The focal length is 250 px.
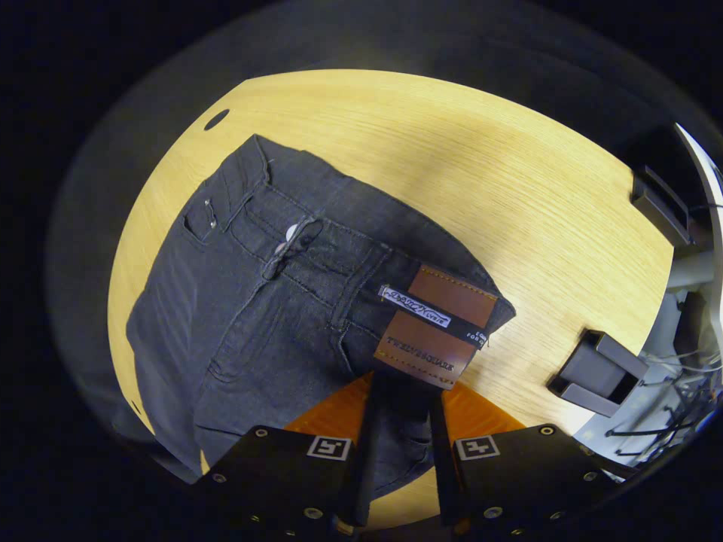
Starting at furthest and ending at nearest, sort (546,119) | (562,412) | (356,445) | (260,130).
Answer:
1. (260,130)
2. (546,119)
3. (562,412)
4. (356,445)

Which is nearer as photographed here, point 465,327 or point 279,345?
point 465,327

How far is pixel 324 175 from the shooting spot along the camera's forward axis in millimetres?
177

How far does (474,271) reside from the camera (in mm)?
132

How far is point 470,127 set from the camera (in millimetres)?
148

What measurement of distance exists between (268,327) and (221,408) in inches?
4.75

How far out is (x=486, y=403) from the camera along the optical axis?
0.293ft

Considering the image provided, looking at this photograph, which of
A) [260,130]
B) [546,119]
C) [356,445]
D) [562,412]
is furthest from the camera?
[260,130]

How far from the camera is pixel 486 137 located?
0.143 metres

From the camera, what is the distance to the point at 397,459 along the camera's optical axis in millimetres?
114

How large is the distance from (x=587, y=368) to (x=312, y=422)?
0.173 metres

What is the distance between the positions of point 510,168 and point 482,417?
0.178 m

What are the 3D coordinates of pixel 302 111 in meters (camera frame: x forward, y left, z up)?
(0.212, 0.077, 0.204)

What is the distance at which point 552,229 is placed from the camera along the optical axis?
12.1cm

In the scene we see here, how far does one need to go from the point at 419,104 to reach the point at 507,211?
0.465ft

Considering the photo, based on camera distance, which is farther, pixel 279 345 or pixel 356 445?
pixel 279 345

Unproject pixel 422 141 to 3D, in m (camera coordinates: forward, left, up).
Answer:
(0.159, -0.043, 0.116)

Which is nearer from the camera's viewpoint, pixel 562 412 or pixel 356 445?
pixel 356 445

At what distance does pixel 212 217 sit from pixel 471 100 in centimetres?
27.8

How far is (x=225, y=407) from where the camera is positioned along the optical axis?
16.6cm

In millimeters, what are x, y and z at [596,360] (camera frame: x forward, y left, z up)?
(93, -157, -70)

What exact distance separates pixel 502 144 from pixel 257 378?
285 mm

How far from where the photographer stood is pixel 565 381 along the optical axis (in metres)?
0.096
